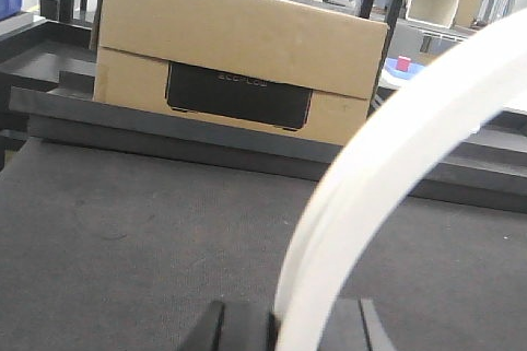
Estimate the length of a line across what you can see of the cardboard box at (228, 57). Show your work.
Real span ≈ 45.4 cm
Edge pixels: (100, 30), (373, 89)
Apparent span = sqrt((373 - 100)^2 + (89 - 30)^2) = 279 px
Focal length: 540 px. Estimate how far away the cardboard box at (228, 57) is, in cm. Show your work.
Depth = focal length * real span / apparent span = 540 * 45.4 / 279 = 87.9 cm
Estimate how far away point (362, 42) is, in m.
0.901
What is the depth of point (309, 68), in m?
0.902
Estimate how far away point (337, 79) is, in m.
0.916
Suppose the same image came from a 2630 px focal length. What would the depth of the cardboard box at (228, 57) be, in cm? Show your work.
Depth = focal length * real span / apparent span = 2630 * 45.4 / 279 = 428.0 cm
